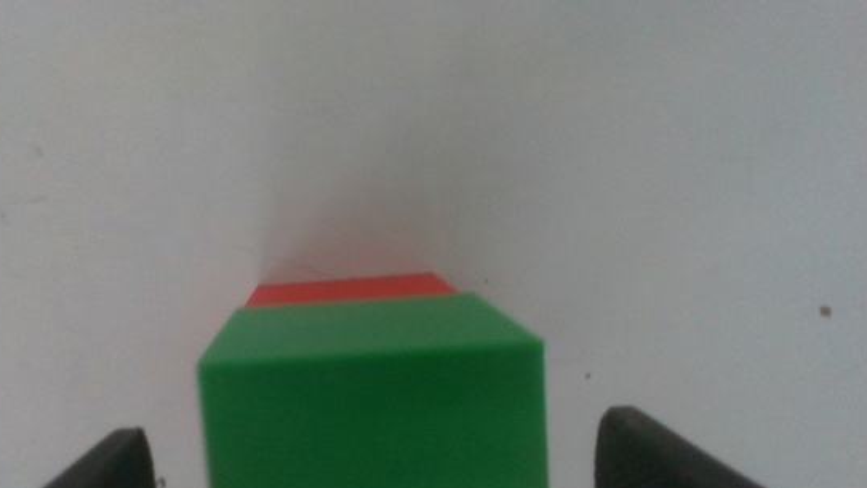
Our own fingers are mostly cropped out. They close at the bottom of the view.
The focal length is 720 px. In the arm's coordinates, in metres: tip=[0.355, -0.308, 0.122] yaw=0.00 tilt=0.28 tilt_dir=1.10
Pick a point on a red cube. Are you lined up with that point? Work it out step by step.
Red cube: at (347, 288)
Spot straight below the gripper: (383, 476)
Gap right in the image ≈ 0.003 m
Gap up in the image ≈ 0.024 m
Image right, in the arm's axes = (cos(yaw), sin(yaw)) = (cos(0.00), sin(0.00)) = (1.000, 0.000)
Image up, in the arm's axes = (-sin(yaw), cos(yaw)) = (0.000, 1.000)
Move = gap right × image right + gap up × image up = 0.003 × (1.000, 0.000) + 0.024 × (0.000, 1.000) = (0.003, 0.024) m
Goal = tip + move = (0.355, -0.308) + (0.003, 0.024) = (0.358, -0.284) m
Length of the move = √(0.003² + 0.024²) = 0.024 m
Lined up (within 0.02 m)? 0.024 ≥ 0.02, so no
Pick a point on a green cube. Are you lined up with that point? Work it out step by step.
Green cube: at (376, 432)
Spot straight below the gripper: (383, 476)
Gap right in the image ≈ -0.001 m
Gap up in the image ≈ 0.007 m
Image right, in the arm's axes = (cos(yaw), sin(yaw)) = (cos(0.00), sin(0.00)) = (1.000, 0.000)
Image up, in the arm's axes = (-sin(yaw), cos(yaw)) = (0.000, 1.000)
Move = gap right × image right + gap up × image up = -0.001 × (1.000, 0.000) + 0.007 × (0.000, 1.000) = (-0.001, 0.007) m
Goal = tip + move = (0.355, -0.308) + (-0.001, 0.007) = (0.354, -0.301) m
Length of the move = √((-0.001)² + 0.007²) = 0.007 m
Lined up (within 0.02 m)? 0.007 < 0.02, so yes
